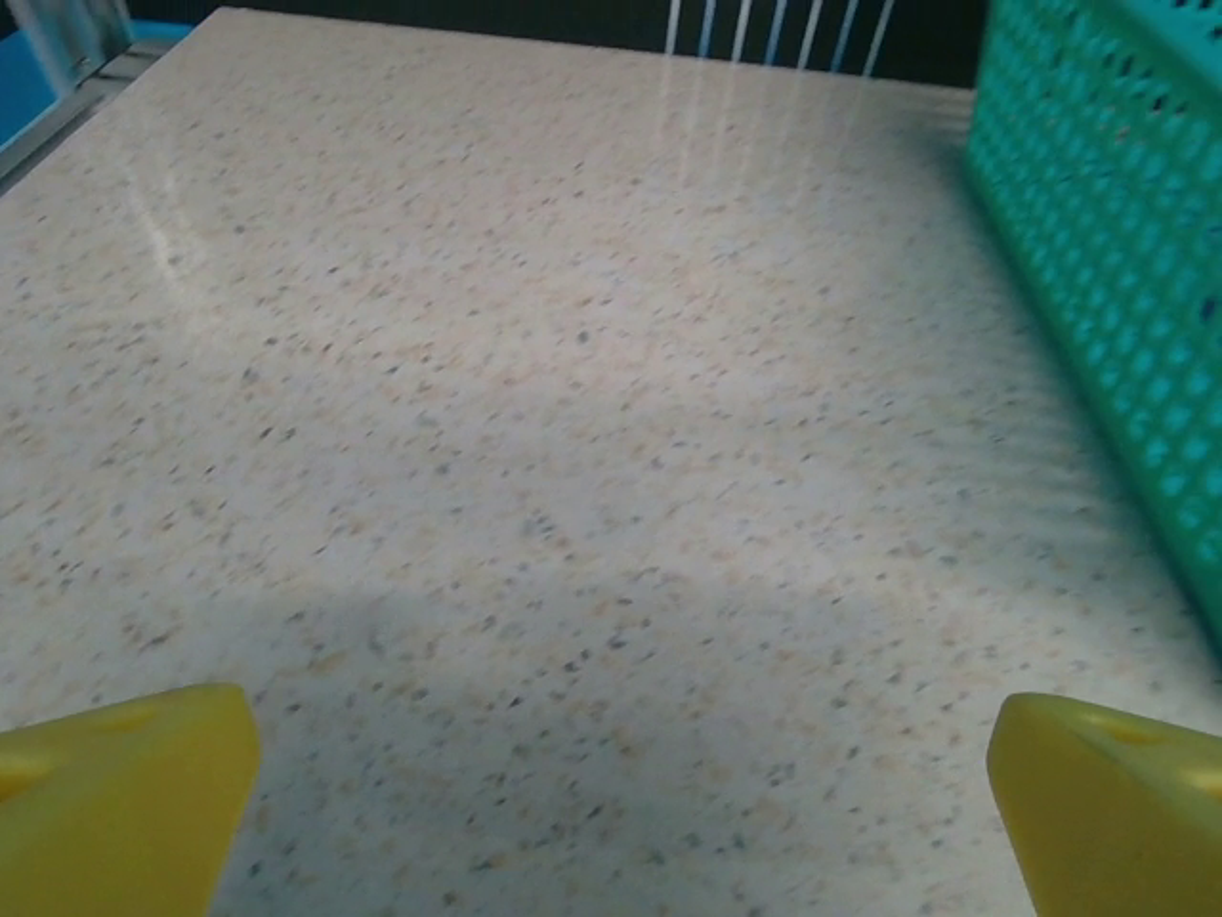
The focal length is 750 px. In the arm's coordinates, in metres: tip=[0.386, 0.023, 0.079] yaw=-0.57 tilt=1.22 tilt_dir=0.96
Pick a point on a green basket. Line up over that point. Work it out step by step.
Green basket: pixel (1096, 125)
Spot straight below the gripper: (587, 872)
Offset right in the picture ~ 0.140 m
Offset up in the picture ~ 0.184 m
Picture right, in the arm's axes = (cos(yaw), sin(yaw)) = (cos(-0.57), sin(-0.57)) = (0.842, -0.540)
Picture up, in the arm's axes = (-sin(yaw), cos(yaw)) = (0.540, 0.842)
Move = offset right * picture right + offset up * picture up = 0.140 * (0.842, -0.540) + 0.184 * (0.540, 0.842) = (0.217, 0.079) m
New position = tip + move = (0.386, 0.023) + (0.217, 0.079) = (0.603, 0.102) m
Distance to move = sqrt(0.217**2 + 0.079**2) = 0.231 m
Lined up already (within 0.02 m)? 0.231 >= 0.02, so no
